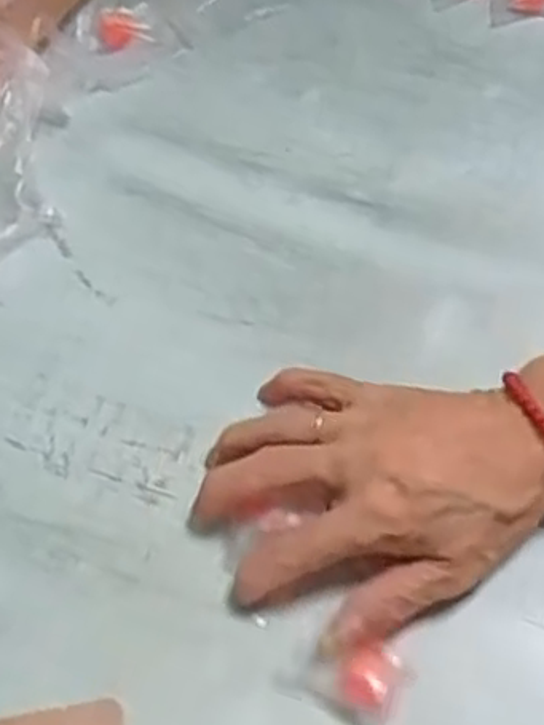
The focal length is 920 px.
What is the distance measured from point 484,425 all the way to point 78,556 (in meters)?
0.19

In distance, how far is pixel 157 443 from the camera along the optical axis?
443mm

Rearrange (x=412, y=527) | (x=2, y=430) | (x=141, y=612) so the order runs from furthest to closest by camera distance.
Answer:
(x=2, y=430)
(x=141, y=612)
(x=412, y=527)

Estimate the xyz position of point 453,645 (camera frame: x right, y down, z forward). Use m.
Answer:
(0.074, 0.113, 0.380)

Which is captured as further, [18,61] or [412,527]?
[18,61]

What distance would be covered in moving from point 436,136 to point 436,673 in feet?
0.90

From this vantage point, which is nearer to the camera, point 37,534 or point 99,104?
point 37,534

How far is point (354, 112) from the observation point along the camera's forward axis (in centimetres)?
51.0

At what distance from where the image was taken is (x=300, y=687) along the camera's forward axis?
0.38 m

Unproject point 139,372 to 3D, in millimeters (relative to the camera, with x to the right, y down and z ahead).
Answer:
(-64, 4, 462)

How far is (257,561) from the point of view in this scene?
1.258ft

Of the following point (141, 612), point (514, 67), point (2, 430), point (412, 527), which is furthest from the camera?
point (514, 67)

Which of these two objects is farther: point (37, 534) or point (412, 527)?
point (37, 534)

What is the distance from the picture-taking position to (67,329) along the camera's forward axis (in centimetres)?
48.0

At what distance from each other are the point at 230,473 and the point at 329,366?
8.2cm

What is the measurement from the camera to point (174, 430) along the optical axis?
44.5cm

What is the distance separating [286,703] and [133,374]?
0.17m

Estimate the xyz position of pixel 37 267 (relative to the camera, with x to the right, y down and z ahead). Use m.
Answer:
(-0.124, -0.052, 0.498)

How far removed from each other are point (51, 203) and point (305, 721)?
0.973ft

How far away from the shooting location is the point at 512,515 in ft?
1.20

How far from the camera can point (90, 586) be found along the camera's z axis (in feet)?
1.37

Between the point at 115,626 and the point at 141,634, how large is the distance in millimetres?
12

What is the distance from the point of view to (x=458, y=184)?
1.561ft
